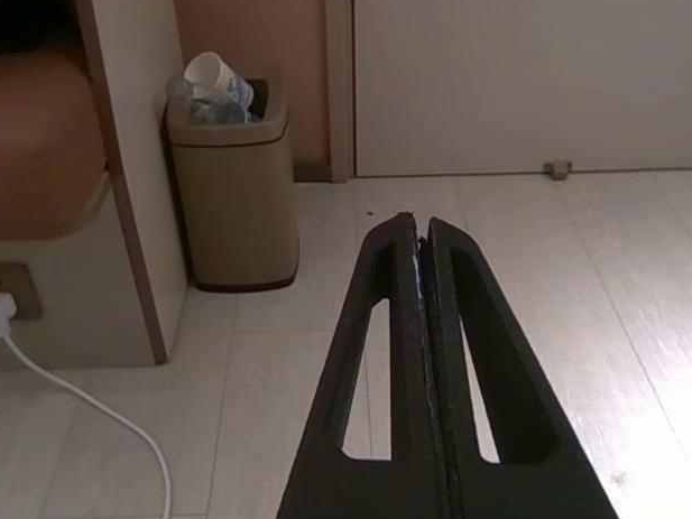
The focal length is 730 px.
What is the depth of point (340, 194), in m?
1.38
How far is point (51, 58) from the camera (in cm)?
79.4
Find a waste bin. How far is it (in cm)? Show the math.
Position in the image: (230, 156)
Opposite edges: (179, 191), (293, 182)
Span in pixels = √((293 − 179)² + (191 − 182)²) = 114 px
True span ≈ 16.6 cm
Distance = focal length × true span ÷ span in pixels = 730 × 16.6 ÷ 114 = 106.3 cm
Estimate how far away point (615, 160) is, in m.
1.42
